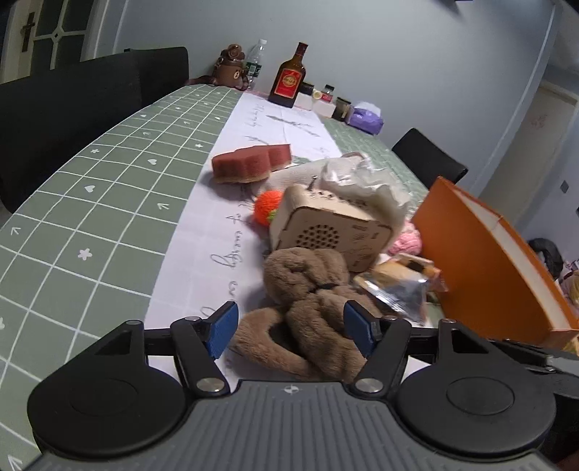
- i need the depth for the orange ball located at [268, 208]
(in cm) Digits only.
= 28.8
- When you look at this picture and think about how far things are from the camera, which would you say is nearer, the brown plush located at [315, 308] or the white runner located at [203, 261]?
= brown plush
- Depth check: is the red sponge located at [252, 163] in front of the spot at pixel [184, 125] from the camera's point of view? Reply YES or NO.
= YES.
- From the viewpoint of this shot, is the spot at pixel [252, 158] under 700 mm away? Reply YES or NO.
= YES.
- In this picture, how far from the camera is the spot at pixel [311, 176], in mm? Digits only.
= 322
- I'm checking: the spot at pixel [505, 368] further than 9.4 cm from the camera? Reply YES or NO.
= NO.
